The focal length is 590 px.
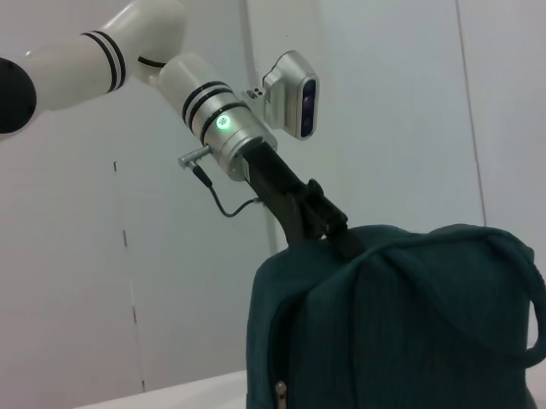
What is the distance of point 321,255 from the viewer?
0.390 metres

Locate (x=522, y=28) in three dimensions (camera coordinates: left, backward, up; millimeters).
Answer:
(-277, -660, 196)

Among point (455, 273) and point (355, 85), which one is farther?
point (355, 85)

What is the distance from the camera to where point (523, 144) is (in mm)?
680

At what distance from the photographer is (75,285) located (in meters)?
1.382

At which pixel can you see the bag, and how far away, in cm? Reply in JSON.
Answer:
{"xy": [396, 342], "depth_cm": 34.2}

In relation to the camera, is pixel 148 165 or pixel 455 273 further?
pixel 148 165

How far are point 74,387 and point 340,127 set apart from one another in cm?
85.9

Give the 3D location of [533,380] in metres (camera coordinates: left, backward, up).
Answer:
(-0.255, -0.577, -0.173)

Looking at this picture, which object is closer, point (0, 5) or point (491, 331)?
point (491, 331)

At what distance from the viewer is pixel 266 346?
340 millimetres

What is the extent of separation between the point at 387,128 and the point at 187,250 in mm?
672

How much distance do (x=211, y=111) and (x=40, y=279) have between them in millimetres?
1007

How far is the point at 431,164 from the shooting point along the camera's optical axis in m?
0.834

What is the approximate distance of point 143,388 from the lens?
1.405 metres

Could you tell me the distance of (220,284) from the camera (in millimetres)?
1435

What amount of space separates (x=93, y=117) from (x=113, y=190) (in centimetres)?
17.6

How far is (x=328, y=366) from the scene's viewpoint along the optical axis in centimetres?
33.7
